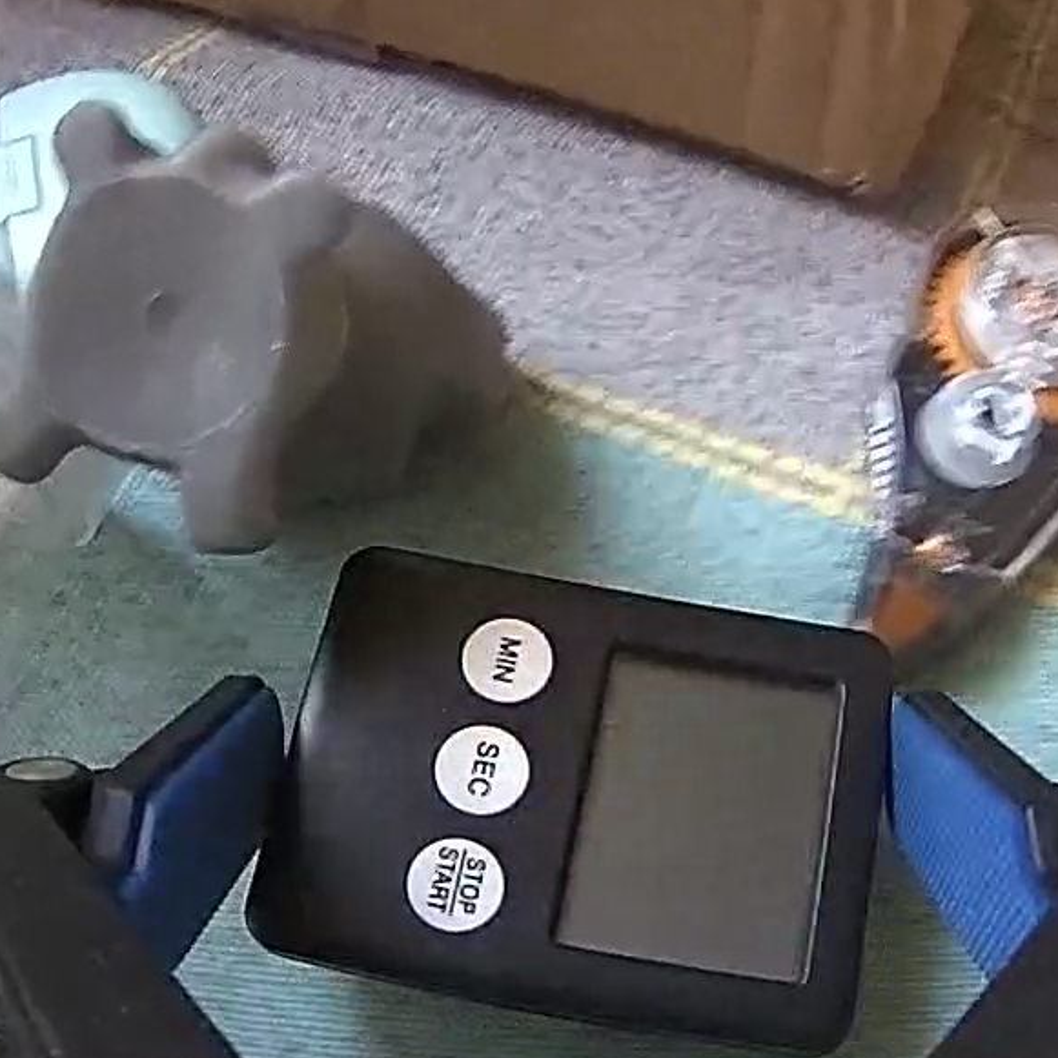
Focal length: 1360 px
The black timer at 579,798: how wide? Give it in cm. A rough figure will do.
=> 6 cm wide.
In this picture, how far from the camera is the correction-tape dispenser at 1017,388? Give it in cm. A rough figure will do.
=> 19 cm.
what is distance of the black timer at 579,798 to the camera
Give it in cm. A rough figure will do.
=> 13 cm from the camera.
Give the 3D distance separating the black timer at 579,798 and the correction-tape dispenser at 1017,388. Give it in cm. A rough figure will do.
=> Around 10 cm, point to point.
